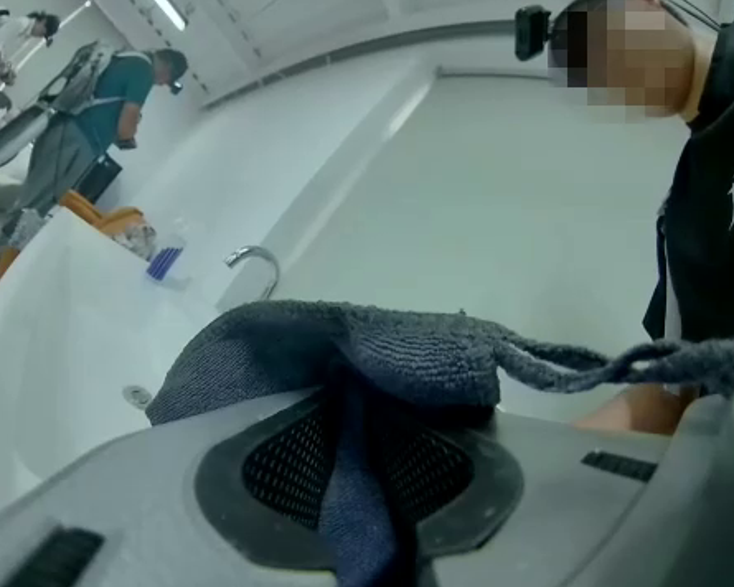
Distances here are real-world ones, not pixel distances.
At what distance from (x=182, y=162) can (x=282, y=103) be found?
1258mm

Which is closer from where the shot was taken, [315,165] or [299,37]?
[315,165]

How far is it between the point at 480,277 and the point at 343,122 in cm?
90.9

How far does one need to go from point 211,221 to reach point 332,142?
662 millimetres

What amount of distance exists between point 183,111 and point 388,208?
4497 mm

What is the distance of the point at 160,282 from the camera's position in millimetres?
643

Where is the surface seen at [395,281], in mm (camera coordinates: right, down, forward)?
(86, -37, 760)

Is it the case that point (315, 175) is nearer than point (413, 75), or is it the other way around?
point (315, 175)

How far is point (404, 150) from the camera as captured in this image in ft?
3.298

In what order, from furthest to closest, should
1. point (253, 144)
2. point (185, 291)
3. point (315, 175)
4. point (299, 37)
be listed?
point (299, 37)
point (253, 144)
point (315, 175)
point (185, 291)

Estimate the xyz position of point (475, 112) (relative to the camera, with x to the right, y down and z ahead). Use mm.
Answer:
(547, -851, 976)

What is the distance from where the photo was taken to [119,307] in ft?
1.618

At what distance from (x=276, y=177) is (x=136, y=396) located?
0.938 metres

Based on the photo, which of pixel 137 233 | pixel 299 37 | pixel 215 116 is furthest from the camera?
pixel 215 116

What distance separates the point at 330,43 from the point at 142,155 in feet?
11.151

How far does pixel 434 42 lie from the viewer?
44.15 inches

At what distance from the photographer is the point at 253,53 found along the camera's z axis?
1880mm

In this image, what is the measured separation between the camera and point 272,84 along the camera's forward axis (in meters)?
2.031

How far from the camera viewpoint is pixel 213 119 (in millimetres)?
2335

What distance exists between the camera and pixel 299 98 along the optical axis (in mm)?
1413

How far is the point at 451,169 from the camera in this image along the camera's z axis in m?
0.872

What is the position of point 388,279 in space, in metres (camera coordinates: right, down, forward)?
(0.067, -0.043, 0.770)
